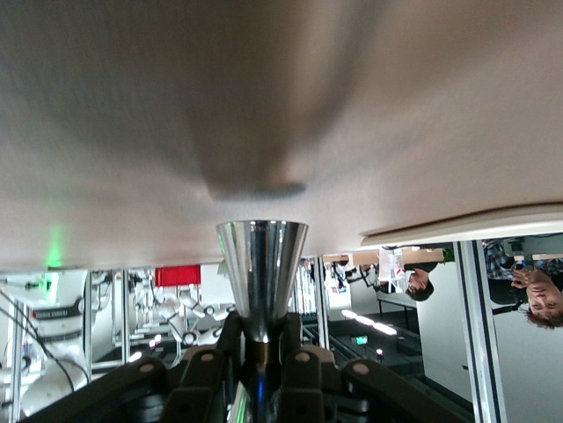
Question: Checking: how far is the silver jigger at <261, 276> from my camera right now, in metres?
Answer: 0.129 metres

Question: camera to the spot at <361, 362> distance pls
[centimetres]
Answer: 11.1 centimetres

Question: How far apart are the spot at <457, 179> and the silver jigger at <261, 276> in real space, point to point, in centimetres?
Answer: 9.4 centimetres

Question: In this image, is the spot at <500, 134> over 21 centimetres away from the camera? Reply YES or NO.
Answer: NO

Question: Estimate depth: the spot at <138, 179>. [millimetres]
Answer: 112 millimetres

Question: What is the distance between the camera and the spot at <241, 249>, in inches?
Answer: 5.0 inches

